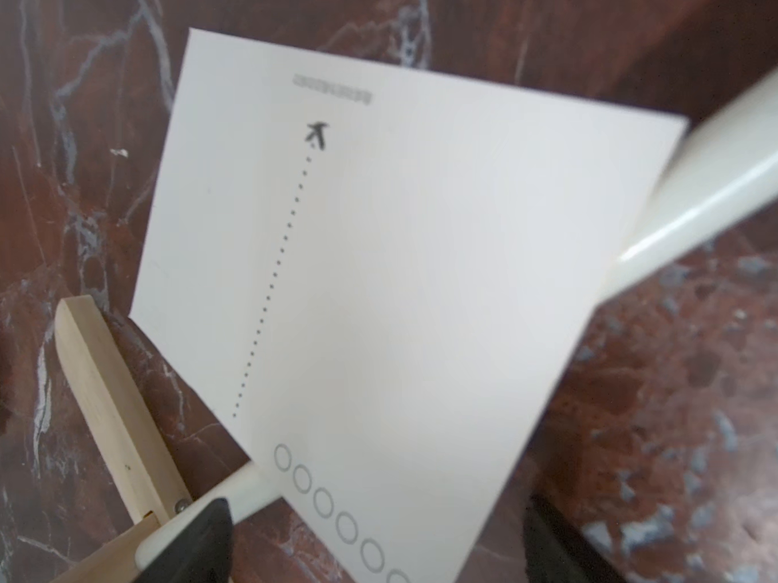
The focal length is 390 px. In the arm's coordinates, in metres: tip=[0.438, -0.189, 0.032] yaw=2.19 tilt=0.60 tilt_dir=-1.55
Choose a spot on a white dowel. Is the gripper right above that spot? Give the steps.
White dowel: at (759, 135)
Spot straight below the gripper: (411, 474)
Error right in the image ≈ 0.061 m
Error up in the image ≈ 0.076 m
Image right, in the arm's axes = (cos(yaw), sin(yaw)) = (cos(2.19), sin(2.19)) = (-0.580, 0.814)
Image up, in the arm's axes = (-sin(yaw), cos(yaw)) = (-0.814, -0.580)
Move = error right * image right + error up * image up = 0.061 * (-0.580, 0.814) + 0.076 * (-0.814, -0.580) = (-0.097, 0.006) m
New position = tip + move = (0.438, -0.189) + (-0.097, 0.006) = (0.341, -0.183) m
Distance to move = sqrt((-0.097)^2 + 0.006^2) = 0.097 m
Lined up (within 0.02 m)? 0.097 >= 0.02, so no
